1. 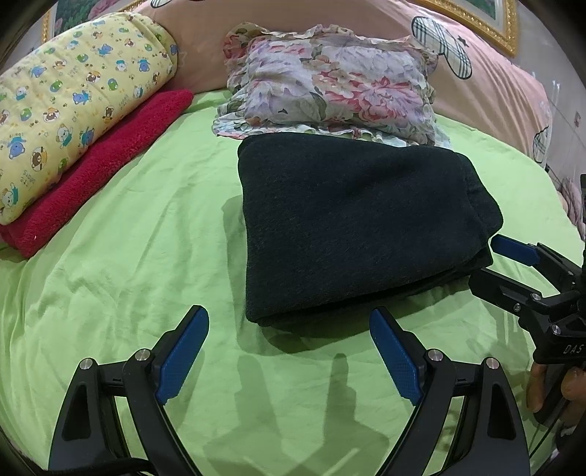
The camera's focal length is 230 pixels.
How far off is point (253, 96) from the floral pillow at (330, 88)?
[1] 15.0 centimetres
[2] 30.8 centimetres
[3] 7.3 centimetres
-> [1] 15.0 centimetres
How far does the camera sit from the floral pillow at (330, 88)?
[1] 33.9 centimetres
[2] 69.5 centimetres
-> [1] 33.9 centimetres
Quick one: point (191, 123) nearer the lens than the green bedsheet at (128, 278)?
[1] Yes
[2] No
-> [2] No
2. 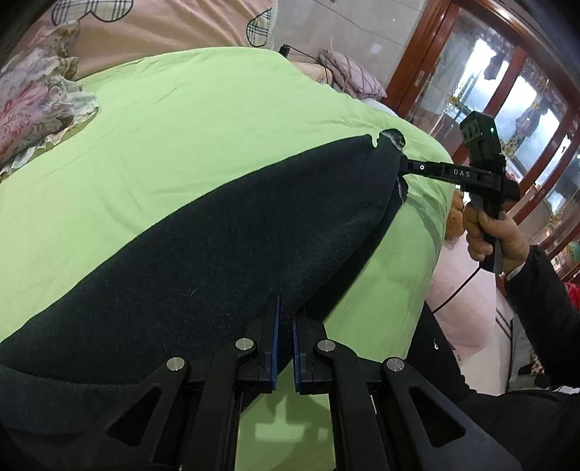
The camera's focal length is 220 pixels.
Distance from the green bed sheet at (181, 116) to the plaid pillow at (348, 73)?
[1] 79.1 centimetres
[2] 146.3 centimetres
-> [2] 146.3 centimetres
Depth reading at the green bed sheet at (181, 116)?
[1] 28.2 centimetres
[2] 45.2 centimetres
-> [1] 28.2 centimetres
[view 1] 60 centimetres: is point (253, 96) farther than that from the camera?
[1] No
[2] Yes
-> [1] No
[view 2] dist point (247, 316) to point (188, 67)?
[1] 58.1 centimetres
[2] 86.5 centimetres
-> [1] 58.1 centimetres
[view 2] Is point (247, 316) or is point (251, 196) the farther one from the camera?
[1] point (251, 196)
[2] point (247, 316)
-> [1] point (251, 196)
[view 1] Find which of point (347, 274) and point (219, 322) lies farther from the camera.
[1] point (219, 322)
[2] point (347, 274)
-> [1] point (219, 322)
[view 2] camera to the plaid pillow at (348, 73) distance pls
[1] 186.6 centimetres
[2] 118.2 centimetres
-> [2] 118.2 centimetres
